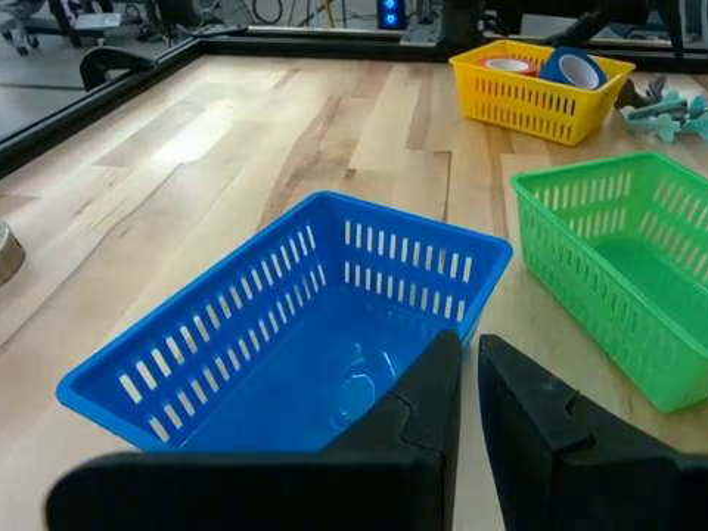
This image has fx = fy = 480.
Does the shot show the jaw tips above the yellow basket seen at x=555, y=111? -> no
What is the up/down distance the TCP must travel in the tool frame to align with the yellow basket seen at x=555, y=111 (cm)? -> up by 4.3 cm
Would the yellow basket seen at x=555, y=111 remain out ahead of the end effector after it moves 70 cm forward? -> no
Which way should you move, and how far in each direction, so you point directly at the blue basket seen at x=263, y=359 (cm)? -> left by 9.4 cm and down by 7.1 cm
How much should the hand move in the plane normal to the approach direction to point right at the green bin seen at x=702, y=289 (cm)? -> right by 15.8 cm and down by 5.4 cm
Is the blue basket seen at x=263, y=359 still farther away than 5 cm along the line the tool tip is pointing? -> yes
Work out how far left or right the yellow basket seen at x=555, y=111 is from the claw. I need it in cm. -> right by 11.1 cm
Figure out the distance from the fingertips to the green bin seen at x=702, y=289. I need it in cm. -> 24.1 cm
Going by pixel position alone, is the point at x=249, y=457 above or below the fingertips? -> below
